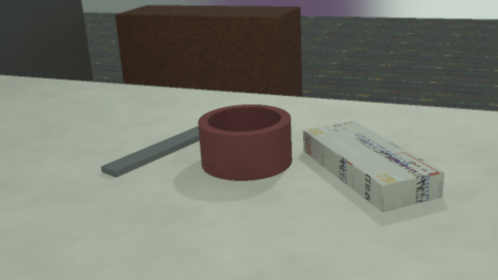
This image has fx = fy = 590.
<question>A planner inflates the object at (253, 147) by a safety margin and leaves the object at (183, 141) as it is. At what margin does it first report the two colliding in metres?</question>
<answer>0.038</answer>
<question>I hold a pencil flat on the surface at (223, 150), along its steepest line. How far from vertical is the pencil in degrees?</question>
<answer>0</answer>
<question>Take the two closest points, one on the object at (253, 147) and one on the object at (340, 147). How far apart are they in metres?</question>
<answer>0.017</answer>
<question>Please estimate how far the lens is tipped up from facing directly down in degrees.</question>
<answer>69</answer>
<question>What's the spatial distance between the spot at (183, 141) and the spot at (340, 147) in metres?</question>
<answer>0.186</answer>
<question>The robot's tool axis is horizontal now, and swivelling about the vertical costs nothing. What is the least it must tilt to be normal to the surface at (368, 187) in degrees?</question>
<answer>0</answer>
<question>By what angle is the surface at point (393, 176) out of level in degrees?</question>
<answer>0</answer>
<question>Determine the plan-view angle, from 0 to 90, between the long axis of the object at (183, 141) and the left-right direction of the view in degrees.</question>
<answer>50</answer>
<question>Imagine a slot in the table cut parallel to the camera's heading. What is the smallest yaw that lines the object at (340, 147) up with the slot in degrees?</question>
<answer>20</answer>
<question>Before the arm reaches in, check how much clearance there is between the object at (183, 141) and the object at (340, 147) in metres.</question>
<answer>0.120</answer>
